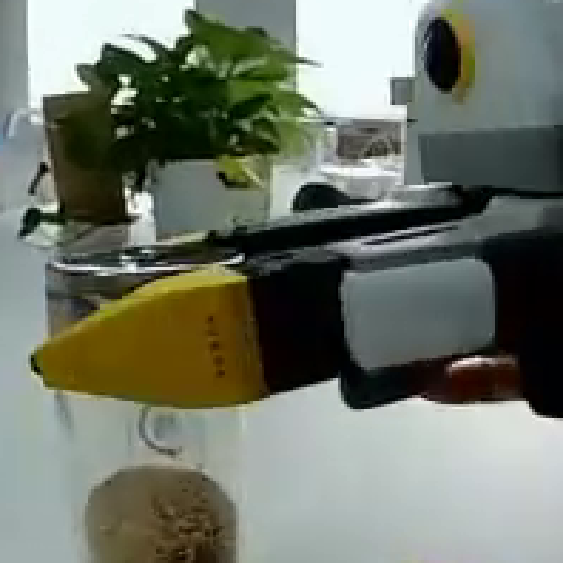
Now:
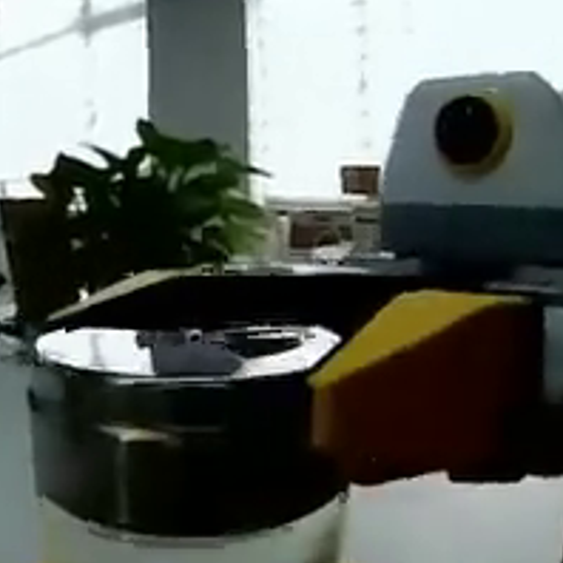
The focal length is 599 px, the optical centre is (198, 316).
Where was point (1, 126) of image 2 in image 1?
[42, 42]
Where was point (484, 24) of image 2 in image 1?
out of view
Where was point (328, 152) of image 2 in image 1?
[377, 68]
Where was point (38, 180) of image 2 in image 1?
[84, 71]
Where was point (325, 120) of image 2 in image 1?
[373, 33]
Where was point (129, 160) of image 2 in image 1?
[177, 51]
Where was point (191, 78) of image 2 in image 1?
out of view
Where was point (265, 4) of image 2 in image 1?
out of view
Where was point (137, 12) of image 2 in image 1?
out of view
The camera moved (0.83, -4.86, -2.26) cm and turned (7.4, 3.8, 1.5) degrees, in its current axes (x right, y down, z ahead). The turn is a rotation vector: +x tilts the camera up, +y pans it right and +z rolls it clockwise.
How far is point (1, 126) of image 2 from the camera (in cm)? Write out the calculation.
In image 1: (42, 42)
Lens distortion: too large to triangulate
Depth by eye: about 394.6 cm
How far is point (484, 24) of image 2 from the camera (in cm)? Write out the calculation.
In image 1: out of view, so can't triangulate
Depth by eye: about 192.3 cm
